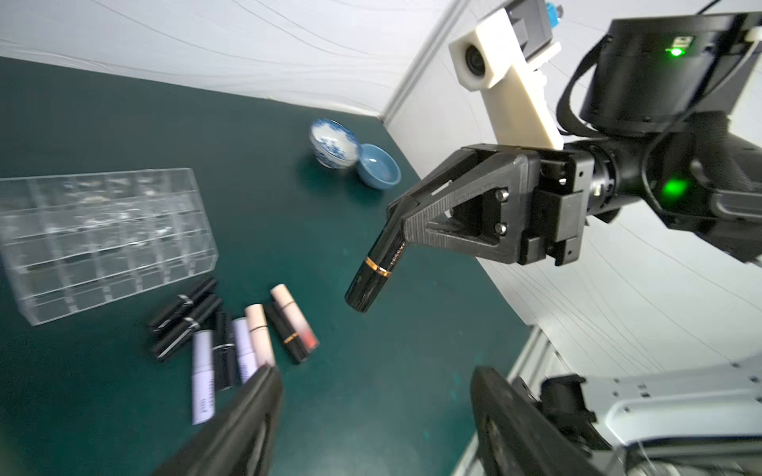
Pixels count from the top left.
Q1. Would a 20 cm advance of the TCP along its approach vector fall short of the black lipstick located at (370, 274)? Write 1 for yes and 0 for no.
A1. 0

Q2. Tell me whether the loose lipsticks located at (258, 334) is left or right of the end effector.
A2. left

Q3. distance left right from fingers to the black lipstick located at (370, 274) in cm? Count right as positive.
A3. -0.4

